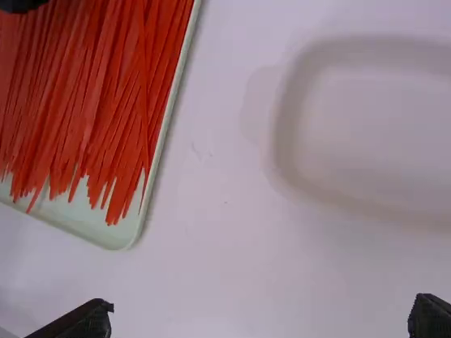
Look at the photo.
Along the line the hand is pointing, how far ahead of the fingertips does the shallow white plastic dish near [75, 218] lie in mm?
238
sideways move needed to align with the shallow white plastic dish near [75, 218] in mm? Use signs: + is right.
-208
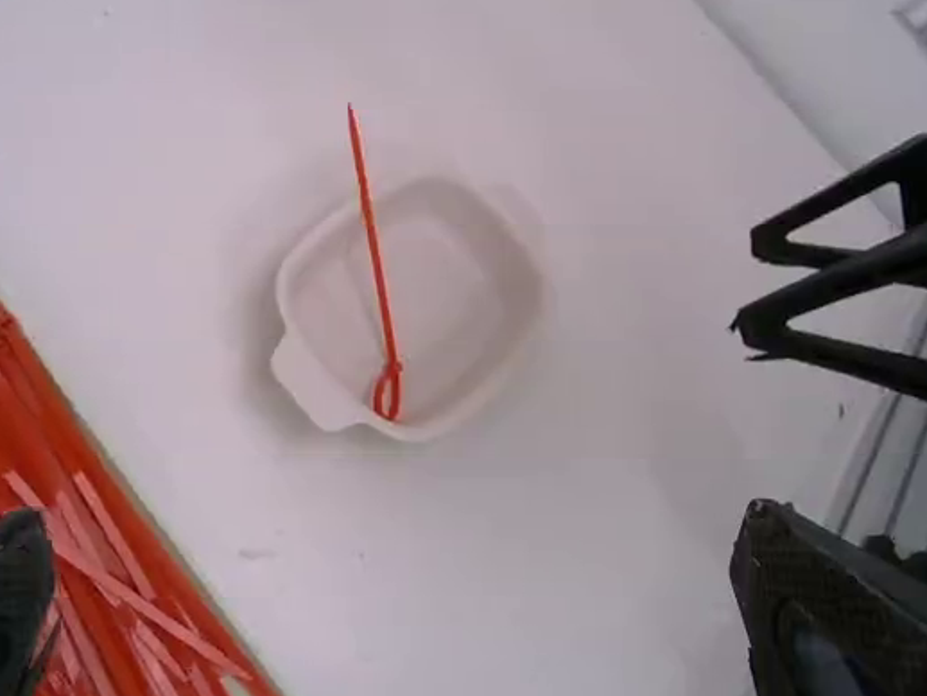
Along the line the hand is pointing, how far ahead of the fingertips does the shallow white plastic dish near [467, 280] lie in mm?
393
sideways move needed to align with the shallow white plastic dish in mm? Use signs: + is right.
54
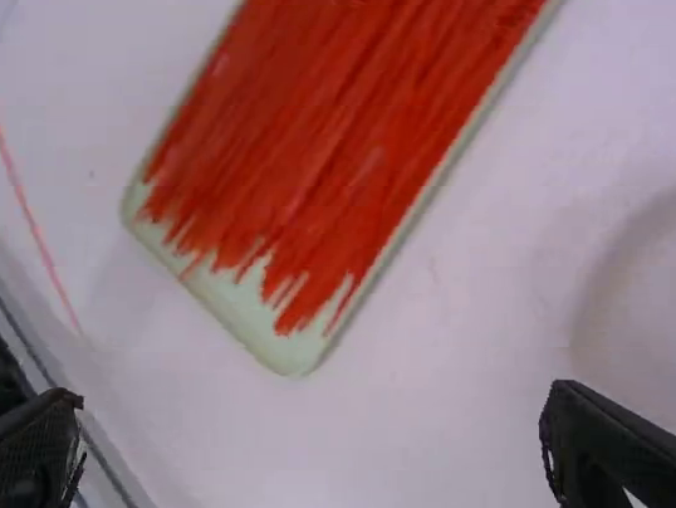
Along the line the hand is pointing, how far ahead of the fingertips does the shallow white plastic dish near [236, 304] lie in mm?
263
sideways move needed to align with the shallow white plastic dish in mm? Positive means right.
-61
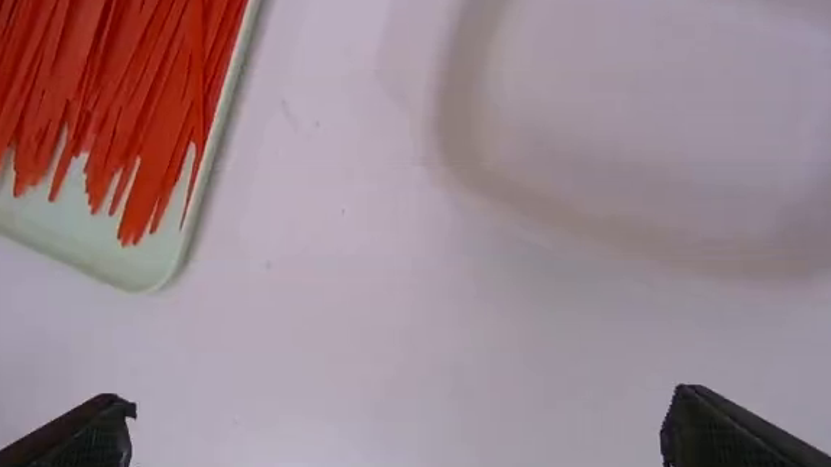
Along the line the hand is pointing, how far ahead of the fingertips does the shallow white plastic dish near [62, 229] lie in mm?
232
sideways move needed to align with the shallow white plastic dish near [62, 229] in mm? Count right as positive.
-204
